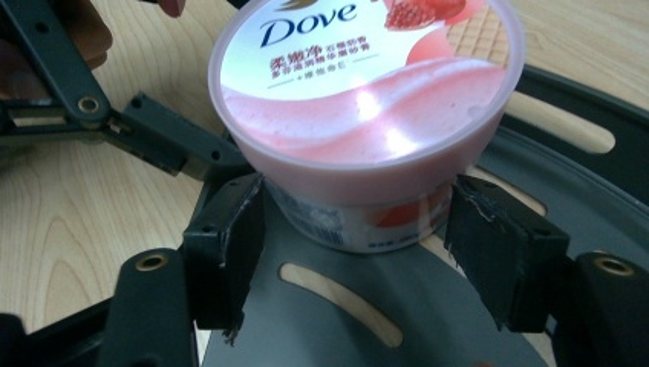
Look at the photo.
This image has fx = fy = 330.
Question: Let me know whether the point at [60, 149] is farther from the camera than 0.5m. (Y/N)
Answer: N.

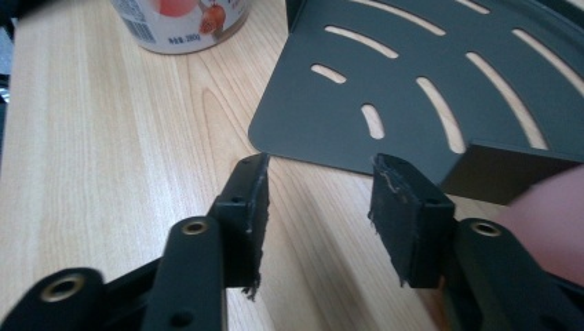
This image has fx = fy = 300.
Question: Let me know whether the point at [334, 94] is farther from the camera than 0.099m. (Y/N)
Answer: Y.

